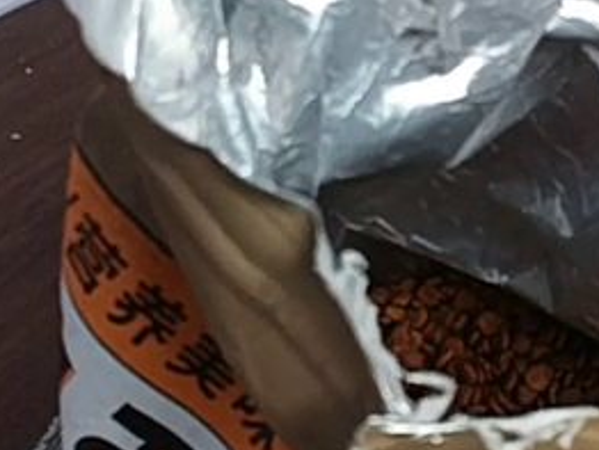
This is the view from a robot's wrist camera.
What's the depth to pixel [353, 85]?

127 mm

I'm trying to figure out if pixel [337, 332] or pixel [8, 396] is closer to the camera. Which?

Pixel [337, 332]

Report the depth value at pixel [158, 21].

89 mm

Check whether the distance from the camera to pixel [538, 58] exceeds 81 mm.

Yes

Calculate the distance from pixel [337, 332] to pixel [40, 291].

384 mm

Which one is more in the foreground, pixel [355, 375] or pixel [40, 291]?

Pixel [355, 375]

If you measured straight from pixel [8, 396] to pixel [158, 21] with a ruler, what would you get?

346 mm

